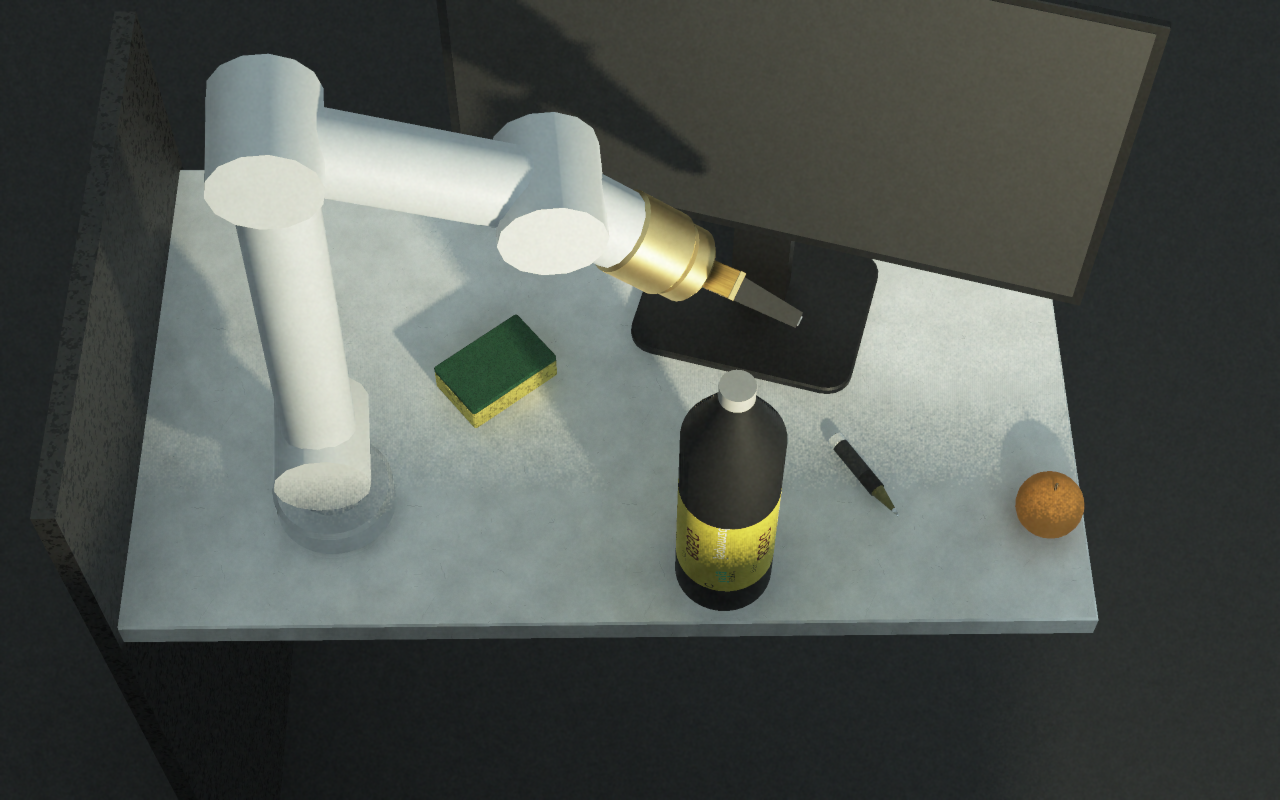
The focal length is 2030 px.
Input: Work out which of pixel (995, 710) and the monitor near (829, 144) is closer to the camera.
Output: monitor near (829, 144)
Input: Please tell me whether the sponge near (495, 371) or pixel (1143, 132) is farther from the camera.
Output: pixel (1143, 132)
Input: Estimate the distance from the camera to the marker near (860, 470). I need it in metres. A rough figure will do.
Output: 1.9
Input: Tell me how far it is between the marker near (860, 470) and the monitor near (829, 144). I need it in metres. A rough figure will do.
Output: 0.3
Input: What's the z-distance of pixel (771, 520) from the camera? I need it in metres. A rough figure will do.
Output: 1.7
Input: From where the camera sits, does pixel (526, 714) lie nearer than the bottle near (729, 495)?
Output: no
